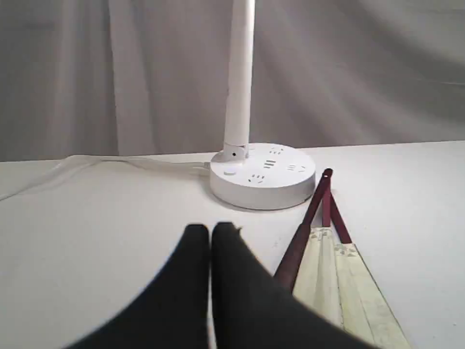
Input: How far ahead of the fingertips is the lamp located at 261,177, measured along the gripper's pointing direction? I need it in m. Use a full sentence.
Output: Depth-wise, along the approach, the lamp located at 261,177 lies in front of the fingers by 0.409 metres.
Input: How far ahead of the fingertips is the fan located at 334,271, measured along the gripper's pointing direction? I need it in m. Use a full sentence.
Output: Depth-wise, along the approach, the fan located at 334,271 lies in front of the fingers by 0.264 metres.
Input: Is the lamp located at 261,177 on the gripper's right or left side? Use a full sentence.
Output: In the photo, the lamp located at 261,177 is found to the right of the gripper.
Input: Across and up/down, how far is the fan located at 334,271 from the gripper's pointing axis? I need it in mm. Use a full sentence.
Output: In the gripper's own frame, pointing the fingers straight at the fan located at 334,271 calls for a shift of 132 millimetres right and 194 millimetres down.
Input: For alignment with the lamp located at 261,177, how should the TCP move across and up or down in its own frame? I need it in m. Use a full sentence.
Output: The in-plane displacement from the gripper axis to the lamp located at 261,177 amounts to 0.078 metres right and 0.156 metres down.
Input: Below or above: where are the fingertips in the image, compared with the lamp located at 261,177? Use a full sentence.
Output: In the image, the fingertips are below the lamp located at 261,177.
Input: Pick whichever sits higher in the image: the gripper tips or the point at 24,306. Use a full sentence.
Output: In the image, the gripper tips appear higher than the point at 24,306.
